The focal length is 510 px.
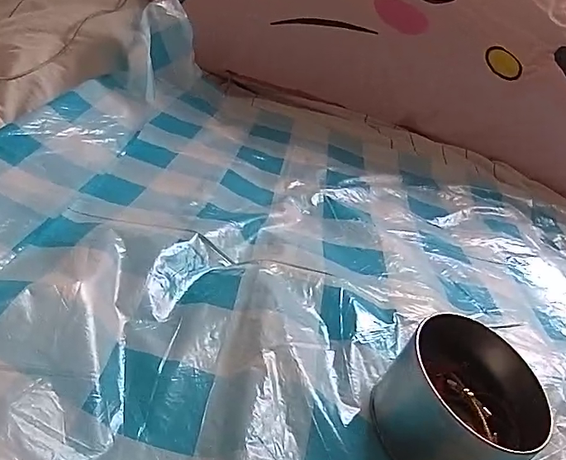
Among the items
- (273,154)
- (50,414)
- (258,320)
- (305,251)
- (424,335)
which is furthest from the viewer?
(273,154)

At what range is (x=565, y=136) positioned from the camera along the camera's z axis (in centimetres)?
82.1

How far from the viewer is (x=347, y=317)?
33.1 cm

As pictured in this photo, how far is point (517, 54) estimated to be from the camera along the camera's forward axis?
32.36 inches

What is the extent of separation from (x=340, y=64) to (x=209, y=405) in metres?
0.727

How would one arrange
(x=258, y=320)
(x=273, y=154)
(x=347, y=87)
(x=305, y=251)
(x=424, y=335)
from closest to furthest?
(x=424, y=335), (x=258, y=320), (x=305, y=251), (x=273, y=154), (x=347, y=87)

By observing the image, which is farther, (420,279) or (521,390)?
(420,279)

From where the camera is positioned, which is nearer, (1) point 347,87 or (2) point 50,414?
(2) point 50,414

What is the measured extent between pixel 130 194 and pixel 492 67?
697mm

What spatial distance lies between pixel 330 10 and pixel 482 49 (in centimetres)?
27.0

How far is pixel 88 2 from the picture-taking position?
68.2 centimetres

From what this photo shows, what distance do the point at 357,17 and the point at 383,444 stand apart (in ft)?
2.461

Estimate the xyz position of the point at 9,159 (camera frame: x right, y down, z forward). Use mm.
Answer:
(-214, -65, 367)

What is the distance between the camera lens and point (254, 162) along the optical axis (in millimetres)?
613

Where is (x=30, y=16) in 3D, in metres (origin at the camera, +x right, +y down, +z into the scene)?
(-0.330, -0.319, 0.611)

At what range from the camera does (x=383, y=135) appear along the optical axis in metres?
0.857

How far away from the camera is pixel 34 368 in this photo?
0.203 meters

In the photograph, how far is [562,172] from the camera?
33.01 inches

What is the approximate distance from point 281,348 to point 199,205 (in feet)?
0.655

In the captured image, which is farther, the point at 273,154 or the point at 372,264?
the point at 273,154

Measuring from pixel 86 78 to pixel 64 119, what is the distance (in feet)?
0.458

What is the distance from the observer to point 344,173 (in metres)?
0.666

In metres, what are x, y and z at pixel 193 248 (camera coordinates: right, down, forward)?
(-0.062, 0.013, 0.352)
